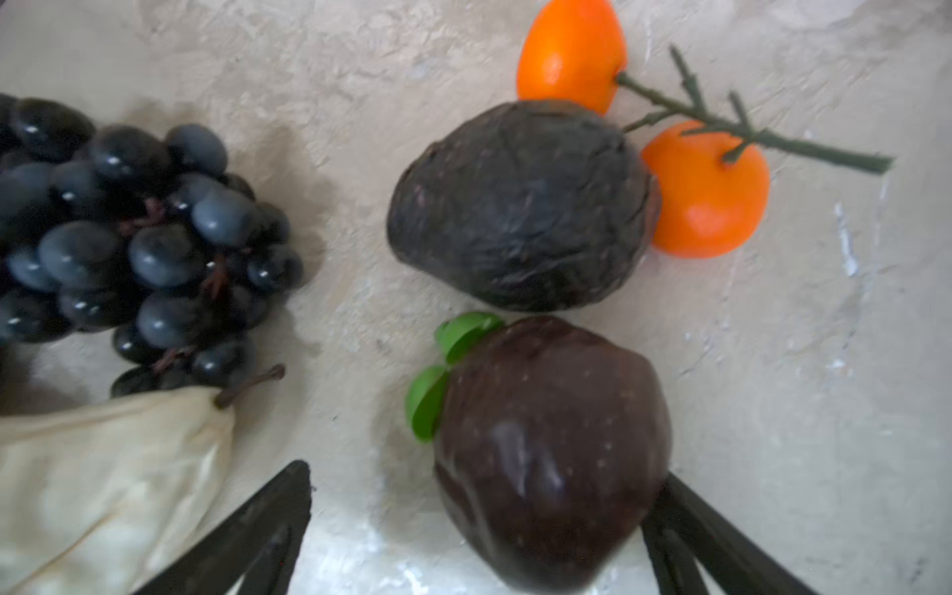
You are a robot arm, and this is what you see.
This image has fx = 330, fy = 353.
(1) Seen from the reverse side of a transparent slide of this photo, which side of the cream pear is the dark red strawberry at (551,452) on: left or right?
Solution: left
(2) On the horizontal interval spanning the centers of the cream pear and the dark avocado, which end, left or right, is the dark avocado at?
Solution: right
